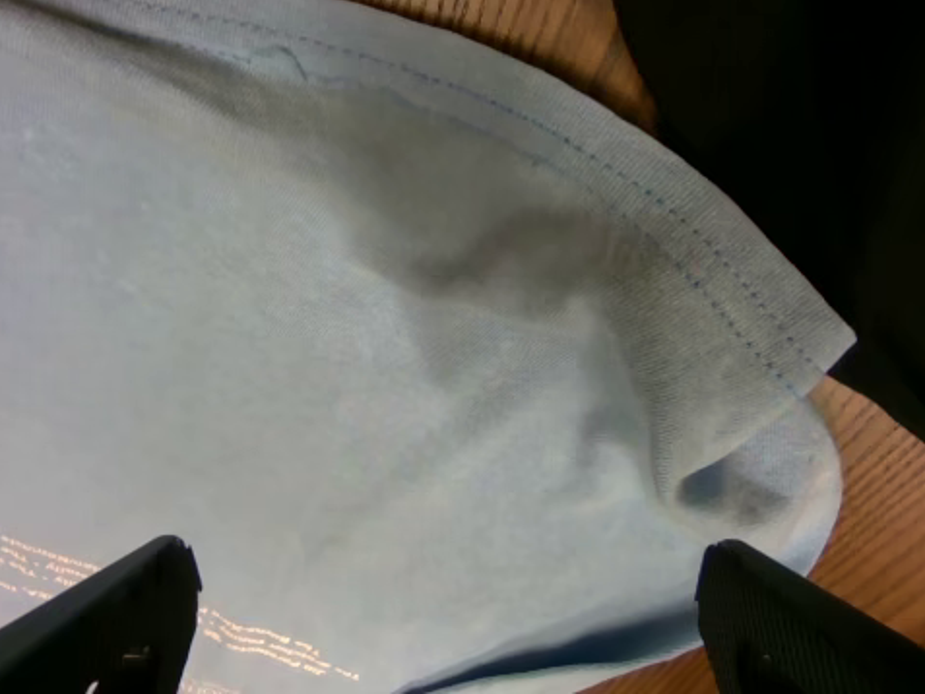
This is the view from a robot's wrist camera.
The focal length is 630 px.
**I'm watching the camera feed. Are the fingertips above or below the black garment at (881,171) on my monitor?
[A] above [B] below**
B

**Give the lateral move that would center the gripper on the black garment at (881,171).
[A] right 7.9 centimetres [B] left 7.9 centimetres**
A

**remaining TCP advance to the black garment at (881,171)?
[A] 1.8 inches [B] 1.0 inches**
A

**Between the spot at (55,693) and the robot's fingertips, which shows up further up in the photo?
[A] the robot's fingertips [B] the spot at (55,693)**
A

